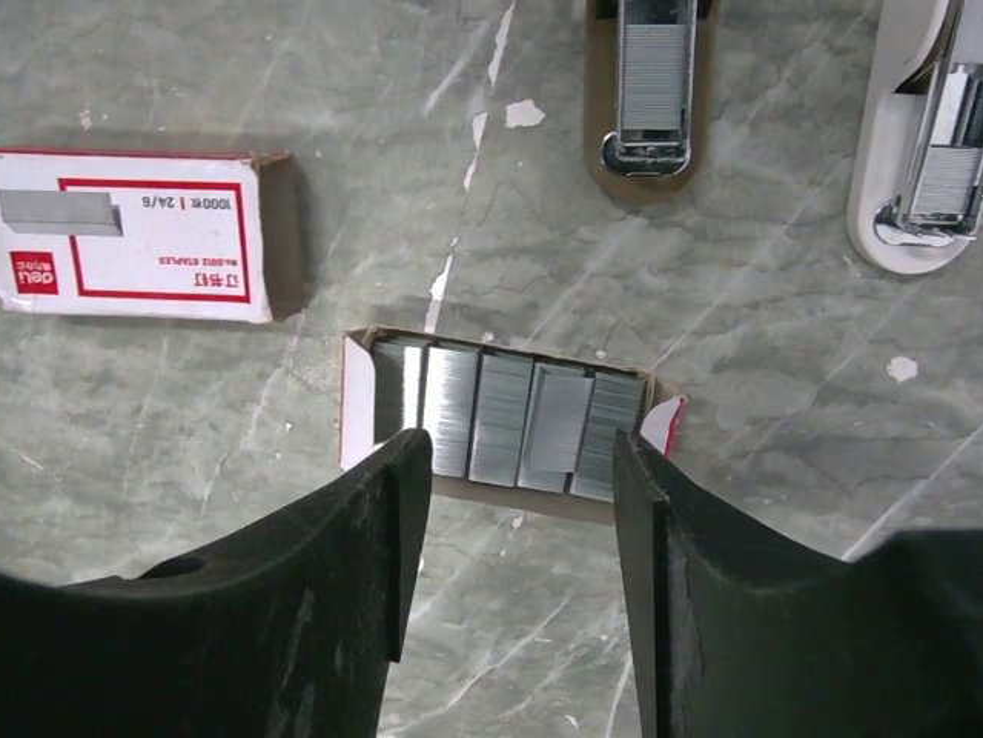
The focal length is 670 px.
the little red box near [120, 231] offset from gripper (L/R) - left 9.1 cm
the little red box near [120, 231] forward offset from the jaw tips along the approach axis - 3.8 cm
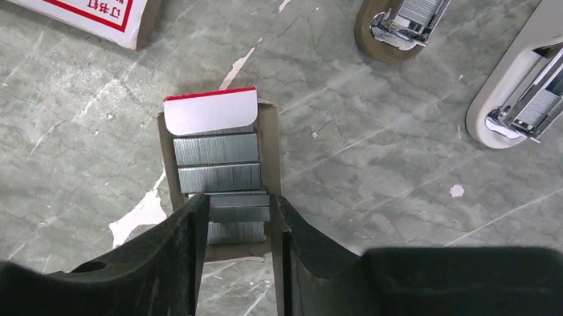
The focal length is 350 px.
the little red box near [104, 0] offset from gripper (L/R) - left 4.2 cm
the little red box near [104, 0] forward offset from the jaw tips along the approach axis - 3.0 cm
